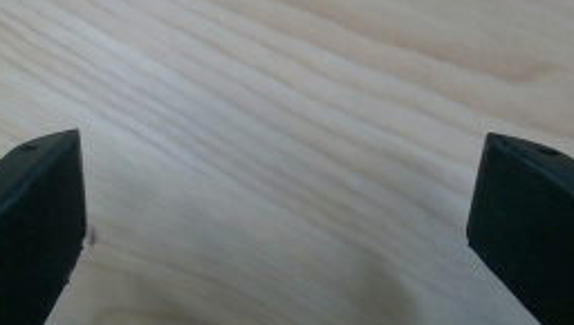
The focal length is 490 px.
What's the distance to pixel x=232, y=247 from the camera position? I need it in centimetres. No need to be exact. Digits only. 12
Looking at this photo, what's the depth of pixel x=393, y=16? I need it in centimetres. No need to be exact. Digits only. 16
what is distance between pixel x=393, y=16 and pixel x=102, y=321
I need it in centimetres. No need to be exact. Digits only. 13
Is pixel x=102, y=321 more than 4.5 cm from where the picture was taken? Yes.
